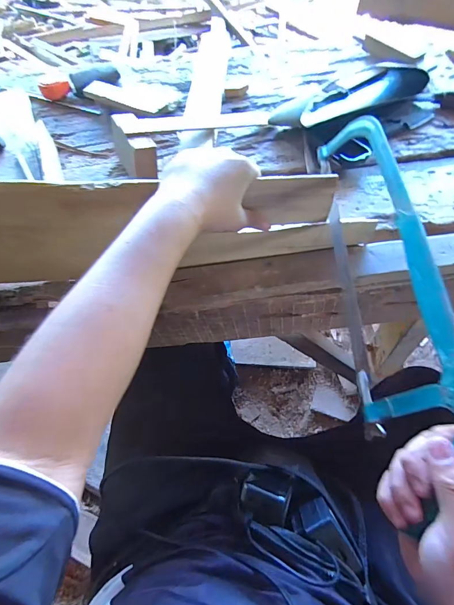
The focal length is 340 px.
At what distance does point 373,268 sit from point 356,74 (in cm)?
47.6

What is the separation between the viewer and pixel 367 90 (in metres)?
0.648

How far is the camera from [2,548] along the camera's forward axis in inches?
6.68

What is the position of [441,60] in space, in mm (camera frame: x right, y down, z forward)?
(448, -506, 703)

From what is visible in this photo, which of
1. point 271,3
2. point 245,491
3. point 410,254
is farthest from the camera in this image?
point 271,3

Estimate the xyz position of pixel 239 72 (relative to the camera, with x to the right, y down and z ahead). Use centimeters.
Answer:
(2.7, -50.0, 73.0)

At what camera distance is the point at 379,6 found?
4.410 ft

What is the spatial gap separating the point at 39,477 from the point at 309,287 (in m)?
0.356

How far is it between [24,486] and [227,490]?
281mm

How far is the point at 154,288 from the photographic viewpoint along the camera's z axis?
0.937 ft

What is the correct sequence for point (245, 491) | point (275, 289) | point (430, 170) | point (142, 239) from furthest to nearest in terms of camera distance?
point (430, 170) → point (275, 289) → point (245, 491) → point (142, 239)

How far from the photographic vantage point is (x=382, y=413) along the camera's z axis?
301 mm

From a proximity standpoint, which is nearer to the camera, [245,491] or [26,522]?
[26,522]

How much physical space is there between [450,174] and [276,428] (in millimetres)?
805

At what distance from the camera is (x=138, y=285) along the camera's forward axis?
0.885 feet

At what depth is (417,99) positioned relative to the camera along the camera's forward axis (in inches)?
24.34

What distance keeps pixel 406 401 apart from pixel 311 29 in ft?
9.001

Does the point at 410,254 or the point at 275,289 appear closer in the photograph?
the point at 410,254

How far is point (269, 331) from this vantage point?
0.536 meters

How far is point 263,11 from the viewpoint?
1.796 metres

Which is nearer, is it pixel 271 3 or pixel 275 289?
pixel 275 289

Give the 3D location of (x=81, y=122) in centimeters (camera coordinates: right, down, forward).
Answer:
(-29.2, -35.9, 67.2)

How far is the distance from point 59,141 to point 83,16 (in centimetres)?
188.5
